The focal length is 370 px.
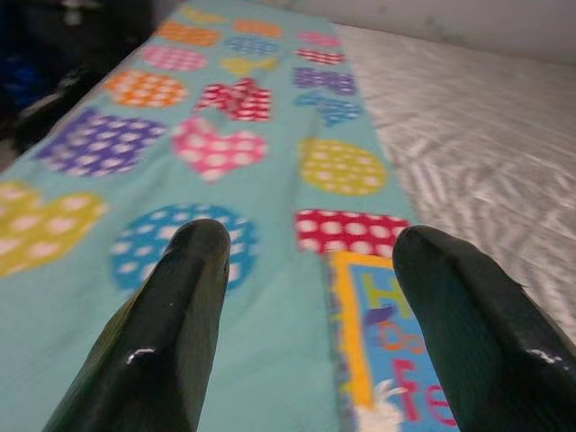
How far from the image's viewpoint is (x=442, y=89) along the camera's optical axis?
2.962 ft

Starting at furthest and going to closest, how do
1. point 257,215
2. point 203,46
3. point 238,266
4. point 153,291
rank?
point 203,46 > point 257,215 > point 238,266 > point 153,291

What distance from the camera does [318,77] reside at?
0.800 m

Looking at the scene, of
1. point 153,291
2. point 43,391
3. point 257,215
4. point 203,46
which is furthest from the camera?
point 203,46

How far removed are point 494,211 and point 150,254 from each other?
446 millimetres

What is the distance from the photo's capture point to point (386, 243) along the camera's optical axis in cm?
40.5

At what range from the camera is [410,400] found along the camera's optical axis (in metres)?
0.253

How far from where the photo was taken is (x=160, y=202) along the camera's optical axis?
1.289ft

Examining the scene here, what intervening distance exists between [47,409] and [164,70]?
0.605 m

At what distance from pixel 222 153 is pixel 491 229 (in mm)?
366

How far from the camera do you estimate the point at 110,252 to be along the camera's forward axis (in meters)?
0.329

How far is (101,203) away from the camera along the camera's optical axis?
37.5 cm

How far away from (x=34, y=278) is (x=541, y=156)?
0.798 m

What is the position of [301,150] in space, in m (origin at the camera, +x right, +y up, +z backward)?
(0.015, 0.094, -0.526)

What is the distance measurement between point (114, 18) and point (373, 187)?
931 mm

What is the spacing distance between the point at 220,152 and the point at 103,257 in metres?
0.221

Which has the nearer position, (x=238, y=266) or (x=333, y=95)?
(x=238, y=266)

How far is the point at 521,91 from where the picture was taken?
1.012 metres

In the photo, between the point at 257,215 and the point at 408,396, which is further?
the point at 257,215

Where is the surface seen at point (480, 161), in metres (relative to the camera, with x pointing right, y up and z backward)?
(0.321, 0.093, -0.619)

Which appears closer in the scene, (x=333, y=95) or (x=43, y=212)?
(x=43, y=212)

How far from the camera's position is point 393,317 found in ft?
1.025

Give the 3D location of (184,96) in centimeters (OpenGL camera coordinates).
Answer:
(-18.0, 20.1, -61.2)
